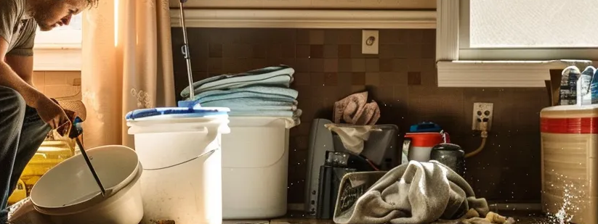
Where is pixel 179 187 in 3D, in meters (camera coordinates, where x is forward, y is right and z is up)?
(3.31, -0.44, -0.28)

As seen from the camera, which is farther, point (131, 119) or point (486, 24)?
point (486, 24)

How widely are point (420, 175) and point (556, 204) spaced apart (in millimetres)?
618

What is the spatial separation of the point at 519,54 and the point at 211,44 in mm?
1426

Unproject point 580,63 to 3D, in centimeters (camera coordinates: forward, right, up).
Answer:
(415, 128, 22)

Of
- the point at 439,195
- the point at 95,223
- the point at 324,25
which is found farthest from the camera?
the point at 324,25

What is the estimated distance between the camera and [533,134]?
13.9ft

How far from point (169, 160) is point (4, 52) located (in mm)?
765

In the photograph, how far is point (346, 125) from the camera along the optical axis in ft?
13.1

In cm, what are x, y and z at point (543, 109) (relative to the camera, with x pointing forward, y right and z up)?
(392, 105, 1)

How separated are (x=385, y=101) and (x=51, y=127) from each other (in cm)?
175

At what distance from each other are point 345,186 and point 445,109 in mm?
785

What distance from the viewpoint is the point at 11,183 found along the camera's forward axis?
2913 millimetres

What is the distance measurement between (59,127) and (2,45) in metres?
0.33

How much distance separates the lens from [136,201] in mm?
3104

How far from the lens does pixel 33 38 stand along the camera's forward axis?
125 inches

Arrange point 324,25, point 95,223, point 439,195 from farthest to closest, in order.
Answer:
point 324,25 → point 439,195 → point 95,223

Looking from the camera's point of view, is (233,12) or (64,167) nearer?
(64,167)

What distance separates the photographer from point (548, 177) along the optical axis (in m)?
3.87

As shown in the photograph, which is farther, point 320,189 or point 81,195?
point 320,189

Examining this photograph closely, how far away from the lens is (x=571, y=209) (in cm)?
363

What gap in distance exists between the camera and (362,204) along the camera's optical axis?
3.52m

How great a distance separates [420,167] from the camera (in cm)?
364
